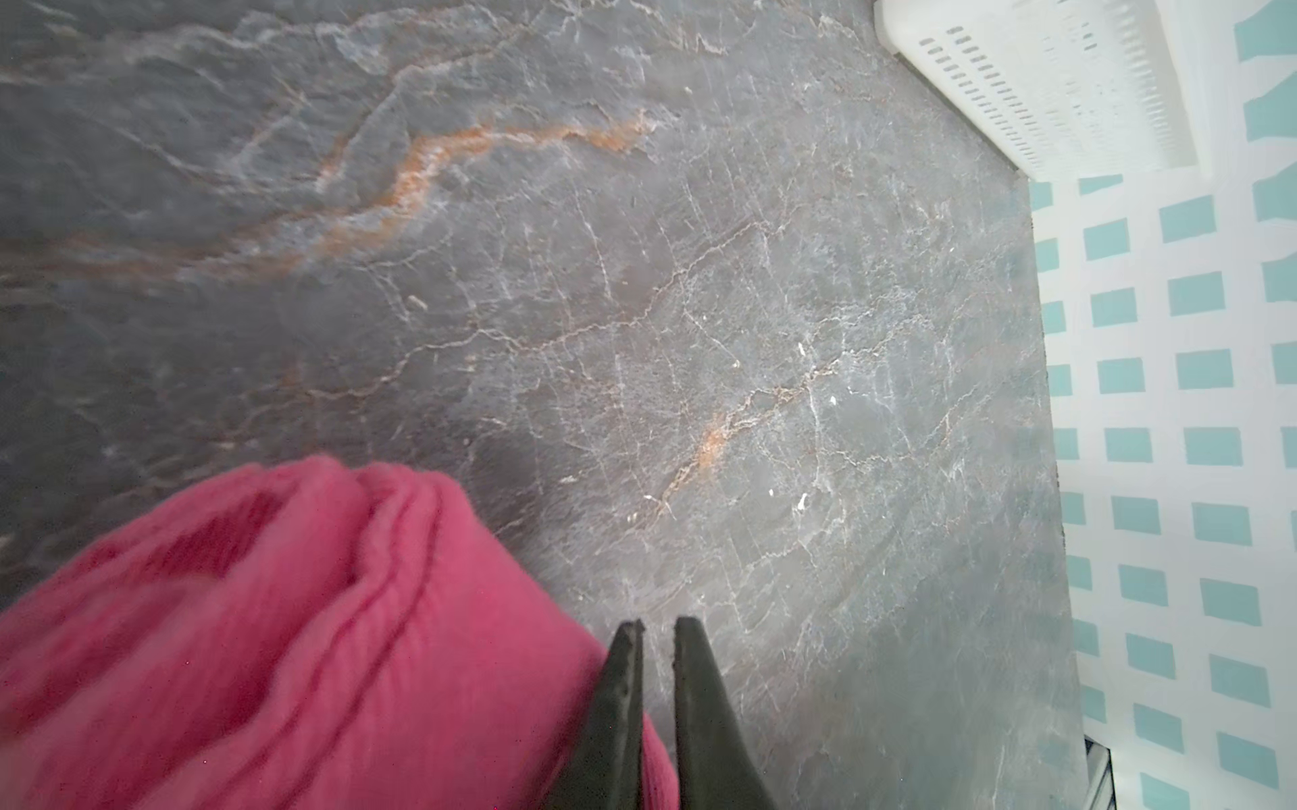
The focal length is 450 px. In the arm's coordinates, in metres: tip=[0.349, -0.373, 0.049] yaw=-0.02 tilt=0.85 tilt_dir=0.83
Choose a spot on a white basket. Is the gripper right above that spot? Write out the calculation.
White basket: at (1060, 77)
Spot straight below the gripper: (575, 604)
Error right in the picture ≈ 0.265 m
Error up in the picture ≈ 0.239 m
Picture right, in the arm's axes = (cos(yaw), sin(yaw)) = (cos(-0.02), sin(-0.02)) = (1.000, -0.020)
Picture up, in the arm's axes = (-sin(yaw), cos(yaw)) = (0.020, 1.000)
Move = error right × picture right + error up × picture up = 0.265 × (1.000, -0.020) + 0.239 × (0.020, 1.000) = (0.270, 0.234) m
Goal = tip + move = (0.349, -0.373) + (0.270, 0.234) = (0.619, -0.139) m
Length of the move = √(0.270² + 0.234²) = 0.357 m
Lined up (within 0.02 m)? 0.357 ≥ 0.02, so no
